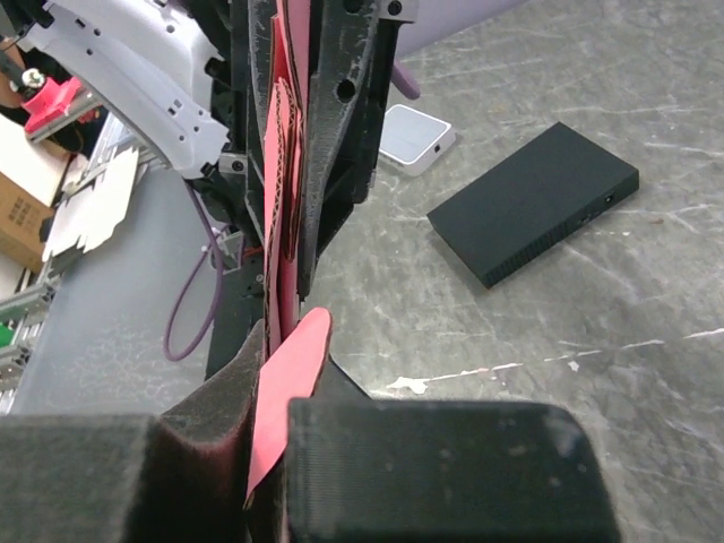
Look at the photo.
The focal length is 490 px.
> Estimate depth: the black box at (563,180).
44.4 centimetres
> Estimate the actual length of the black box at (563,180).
16.1 centimetres
